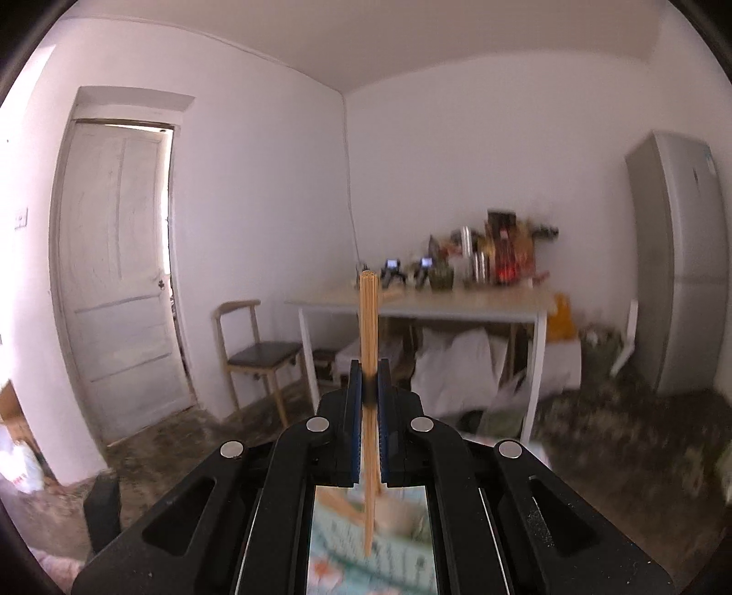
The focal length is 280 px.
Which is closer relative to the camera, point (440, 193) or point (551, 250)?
point (551, 250)

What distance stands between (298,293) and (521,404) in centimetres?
171.8

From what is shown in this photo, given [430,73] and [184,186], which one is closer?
[184,186]

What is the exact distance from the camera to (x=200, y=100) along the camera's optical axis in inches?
51.10

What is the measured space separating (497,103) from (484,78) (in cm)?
31.0

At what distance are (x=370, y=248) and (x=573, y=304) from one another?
6.064ft

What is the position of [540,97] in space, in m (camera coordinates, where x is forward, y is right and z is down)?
(1.556, 1.379, -1.685)

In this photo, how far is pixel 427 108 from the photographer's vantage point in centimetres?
209.4

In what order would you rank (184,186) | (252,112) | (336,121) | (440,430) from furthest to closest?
(336,121), (252,112), (184,186), (440,430)

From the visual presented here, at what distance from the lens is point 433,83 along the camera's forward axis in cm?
200.8

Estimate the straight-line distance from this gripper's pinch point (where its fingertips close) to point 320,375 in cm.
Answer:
199.8

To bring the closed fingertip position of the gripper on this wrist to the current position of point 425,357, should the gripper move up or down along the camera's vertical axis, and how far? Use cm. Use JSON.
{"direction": "down", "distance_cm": 26.1}

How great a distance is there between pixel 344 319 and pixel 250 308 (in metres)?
0.996

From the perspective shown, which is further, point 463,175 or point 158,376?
point 463,175

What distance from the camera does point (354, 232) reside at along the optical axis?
2.685m

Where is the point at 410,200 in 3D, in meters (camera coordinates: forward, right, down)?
(2.328, 0.315, -0.879)

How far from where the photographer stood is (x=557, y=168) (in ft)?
5.378

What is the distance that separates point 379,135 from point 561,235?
1.868m

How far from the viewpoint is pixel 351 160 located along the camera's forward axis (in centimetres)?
259.4

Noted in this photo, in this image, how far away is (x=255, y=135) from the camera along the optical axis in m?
1.736

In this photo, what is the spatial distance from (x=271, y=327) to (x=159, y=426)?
3.598 ft

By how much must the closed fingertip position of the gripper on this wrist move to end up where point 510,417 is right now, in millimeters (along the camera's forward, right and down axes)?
(974, 622, 497)

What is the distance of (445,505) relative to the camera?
0.160ft

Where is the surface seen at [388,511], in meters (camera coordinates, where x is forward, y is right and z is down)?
(0.244, 0.015, 0.230)

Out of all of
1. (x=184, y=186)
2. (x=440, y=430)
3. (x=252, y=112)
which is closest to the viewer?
(x=440, y=430)

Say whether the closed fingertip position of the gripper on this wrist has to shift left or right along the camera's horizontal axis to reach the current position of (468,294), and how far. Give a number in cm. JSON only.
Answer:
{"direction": "right", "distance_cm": 41.9}

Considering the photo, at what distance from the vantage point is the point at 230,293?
5.404 ft
